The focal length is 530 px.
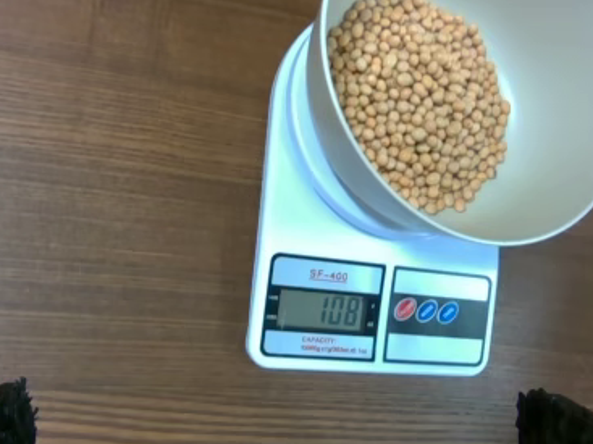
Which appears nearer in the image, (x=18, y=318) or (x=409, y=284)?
(x=18, y=318)

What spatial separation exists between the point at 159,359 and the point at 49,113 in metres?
0.141

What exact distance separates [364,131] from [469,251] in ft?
0.351

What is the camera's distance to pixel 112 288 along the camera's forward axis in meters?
0.272

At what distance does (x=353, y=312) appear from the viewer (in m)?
0.293

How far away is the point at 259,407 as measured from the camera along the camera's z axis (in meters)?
0.288

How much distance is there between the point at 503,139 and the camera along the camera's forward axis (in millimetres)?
308

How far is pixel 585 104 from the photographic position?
281 millimetres

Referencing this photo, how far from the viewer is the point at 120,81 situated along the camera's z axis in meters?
0.287

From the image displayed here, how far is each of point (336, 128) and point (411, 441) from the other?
0.667ft

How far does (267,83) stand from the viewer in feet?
1.031

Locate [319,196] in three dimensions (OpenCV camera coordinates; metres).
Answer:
(0.012, -0.014, 0.285)

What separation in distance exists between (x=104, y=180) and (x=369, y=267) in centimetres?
15.2

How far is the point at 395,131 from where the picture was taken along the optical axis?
0.271 m

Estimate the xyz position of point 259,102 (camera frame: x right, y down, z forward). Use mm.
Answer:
(-22, -71, 311)

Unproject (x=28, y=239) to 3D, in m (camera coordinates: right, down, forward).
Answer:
(-0.136, 0.009, 0.262)

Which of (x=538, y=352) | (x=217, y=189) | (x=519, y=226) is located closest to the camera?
(x=519, y=226)

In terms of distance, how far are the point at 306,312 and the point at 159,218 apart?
0.095 meters

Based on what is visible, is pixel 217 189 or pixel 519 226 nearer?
pixel 519 226

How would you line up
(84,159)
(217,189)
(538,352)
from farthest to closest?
(538,352) > (217,189) > (84,159)

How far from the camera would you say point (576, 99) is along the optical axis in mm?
285

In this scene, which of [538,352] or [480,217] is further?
[538,352]

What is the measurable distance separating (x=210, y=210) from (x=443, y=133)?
134 millimetres
